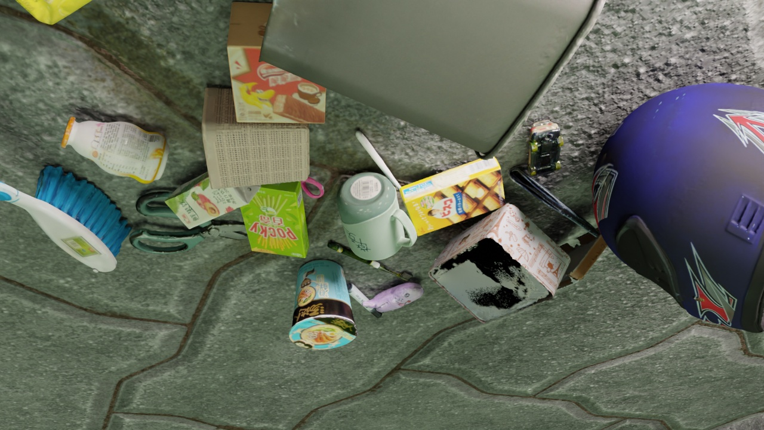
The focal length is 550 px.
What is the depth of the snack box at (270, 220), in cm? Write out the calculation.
Opposite edges: (278, 183), (278, 255)
Physical size ≈ 10.1 cm
Size in pixels = 255 - 183 = 72 px
Distance from the camera = focal length * physical size / size in pixels = 550 * 10.1 / 72 = 77.2 cm
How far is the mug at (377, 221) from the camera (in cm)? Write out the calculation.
Opposite edges: (352, 175), (392, 256)
Physical size ≈ 12.4 cm
Size in pixels = sqrt((392 - 352)^2 + (256 - 175)^2) = 90 px
Distance from the camera = focal length * physical size / size in pixels = 550 * 12.4 / 90 = 75.8 cm
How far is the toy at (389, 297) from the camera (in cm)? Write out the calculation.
Opposite edges: (367, 308), (421, 285)
Physical size ≈ 10.5 cm
Size in pixels = sqrt((421 - 367)^2 + (308 - 285)^2) = 59 px
Distance from the camera = focal length * physical size / size in pixels = 550 * 10.5 / 59 = 97.9 cm
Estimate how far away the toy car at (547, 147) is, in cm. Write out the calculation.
Opposite edges: (547, 120), (544, 174)
Physical size ≈ 7.2 cm
Size in pixels = sqrt((547 - 544)^2 + (174 - 120)^2) = 54 px
Distance from the camera = focal length * physical size / size in pixels = 550 * 7.2 / 54 = 73.3 cm
